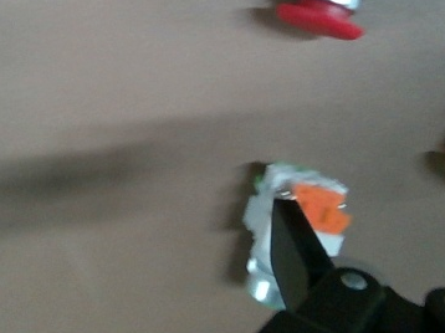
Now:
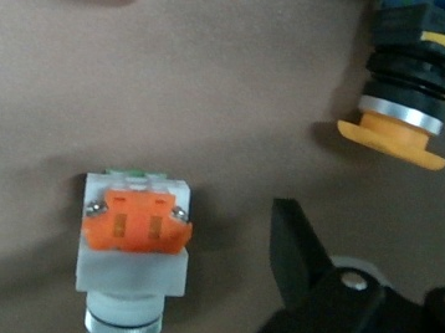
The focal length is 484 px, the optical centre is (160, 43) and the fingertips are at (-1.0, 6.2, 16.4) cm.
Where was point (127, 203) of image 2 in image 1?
[308, 194]
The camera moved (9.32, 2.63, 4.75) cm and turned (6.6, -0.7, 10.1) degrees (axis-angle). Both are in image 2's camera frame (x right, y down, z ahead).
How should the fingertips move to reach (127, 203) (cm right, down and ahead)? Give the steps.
Match in image 1: (308, 194)
Lens distortion: small
Without the rotation = (308, 194) rotated by (-6.6, 0.7, -10.1) degrees = (351, 227)
Shift in x = 351 - 127 = 224 px
Pixels from centre = 351 - 160 = 191 px
Depth = (focal length * move right - pixels from centre * move ahead) / shift = (484 * 9.32 - 191 * 4.75) / 224 = (4510.88 - 907.25) / 224 = 3603.63 / 224 = 16.1 cm
Right of the camera = (x - centre x) * depth / focal length = (127 - 160) * 16.1 / 484 = -1.1 cm
Down from the camera = (y - centre y) * depth / focal length = (203 - 43) * 16.1 / 484 = 5.3 cm
From the fingertips = (right, down, depth) - fingertips = (-1.1, 5.3, 16.1) - (-1.0, 6.2, 16.4) = (-0.1, -0.9, -0.3) cm
If I closed now, would that point be between the fingertips? yes
